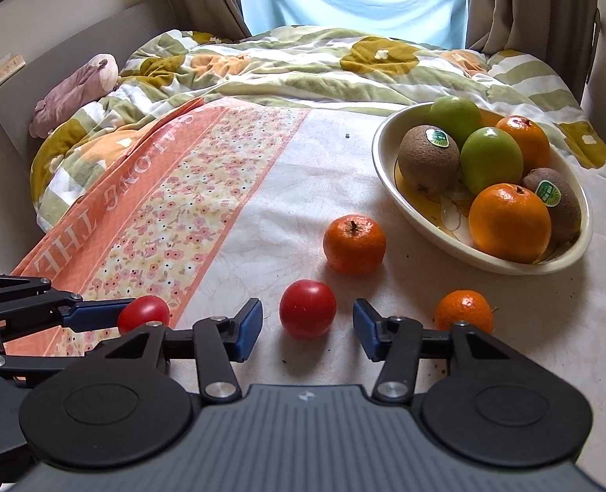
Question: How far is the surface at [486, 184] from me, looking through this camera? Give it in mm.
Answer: Approx. 180 mm

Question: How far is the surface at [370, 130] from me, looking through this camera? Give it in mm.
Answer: Approx. 284 mm

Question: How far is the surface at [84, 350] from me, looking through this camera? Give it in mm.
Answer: Approx. 171 mm

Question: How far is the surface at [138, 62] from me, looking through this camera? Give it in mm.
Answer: Approx. 923 mm

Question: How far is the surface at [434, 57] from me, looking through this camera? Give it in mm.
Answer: Approx. 685 mm

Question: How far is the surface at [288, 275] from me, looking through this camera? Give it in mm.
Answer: Approx. 195 mm

